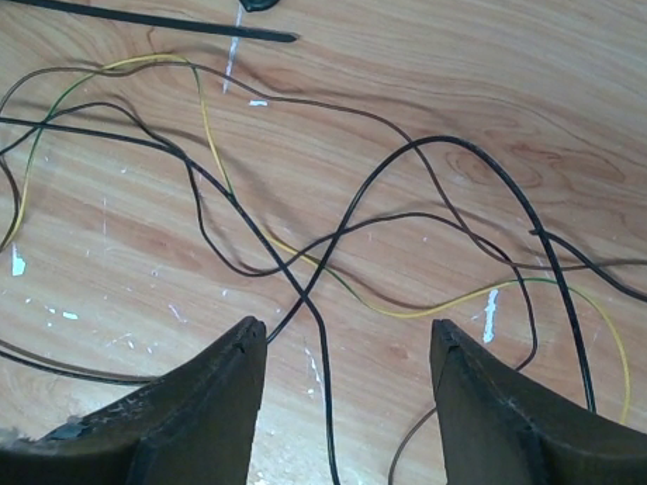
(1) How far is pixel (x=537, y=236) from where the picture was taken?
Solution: ~25.5 centimetres
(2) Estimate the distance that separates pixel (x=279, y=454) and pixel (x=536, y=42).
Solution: ~23.9 centimetres
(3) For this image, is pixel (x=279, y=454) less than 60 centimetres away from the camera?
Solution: yes
